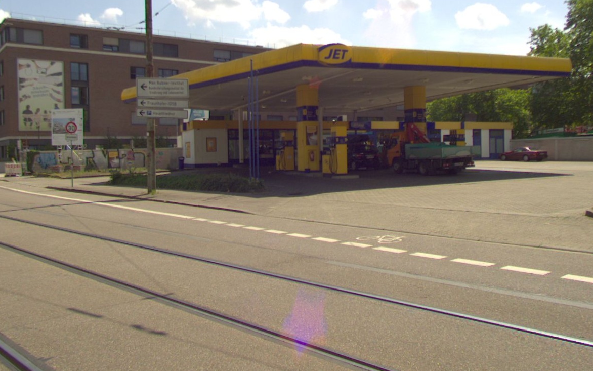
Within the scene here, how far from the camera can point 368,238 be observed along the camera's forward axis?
909 cm

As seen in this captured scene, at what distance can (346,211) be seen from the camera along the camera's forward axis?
1317 centimetres

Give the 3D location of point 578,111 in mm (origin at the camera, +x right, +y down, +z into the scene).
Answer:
(28704, -7324, 51579)

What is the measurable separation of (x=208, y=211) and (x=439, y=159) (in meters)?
12.0

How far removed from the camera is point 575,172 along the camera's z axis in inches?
928

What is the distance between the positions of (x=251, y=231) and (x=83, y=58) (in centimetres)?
5996

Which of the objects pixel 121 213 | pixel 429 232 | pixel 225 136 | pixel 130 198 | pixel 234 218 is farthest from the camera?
pixel 225 136

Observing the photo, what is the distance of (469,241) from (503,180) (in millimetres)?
12737

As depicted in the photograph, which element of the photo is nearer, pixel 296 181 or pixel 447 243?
pixel 447 243

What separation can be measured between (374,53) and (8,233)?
1498cm

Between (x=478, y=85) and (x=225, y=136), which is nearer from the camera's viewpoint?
(x=478, y=85)

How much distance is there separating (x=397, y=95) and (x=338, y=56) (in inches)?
586

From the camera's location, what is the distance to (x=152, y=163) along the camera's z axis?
1657 inches

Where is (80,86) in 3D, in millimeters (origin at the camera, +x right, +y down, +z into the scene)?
(-27033, -11996, 62178)

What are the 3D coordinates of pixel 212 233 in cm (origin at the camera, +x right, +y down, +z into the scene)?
(-165, 90, 989)

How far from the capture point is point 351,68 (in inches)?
801

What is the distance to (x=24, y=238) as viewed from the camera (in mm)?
9756

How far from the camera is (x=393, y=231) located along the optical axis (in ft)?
32.9

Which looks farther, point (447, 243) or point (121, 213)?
point (121, 213)

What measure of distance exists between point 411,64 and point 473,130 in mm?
29141

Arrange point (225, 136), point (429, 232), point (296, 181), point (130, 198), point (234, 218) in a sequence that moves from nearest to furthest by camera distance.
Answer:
point (429, 232) → point (234, 218) → point (130, 198) → point (296, 181) → point (225, 136)

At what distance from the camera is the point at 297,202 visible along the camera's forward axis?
15602mm

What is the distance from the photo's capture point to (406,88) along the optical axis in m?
28.9
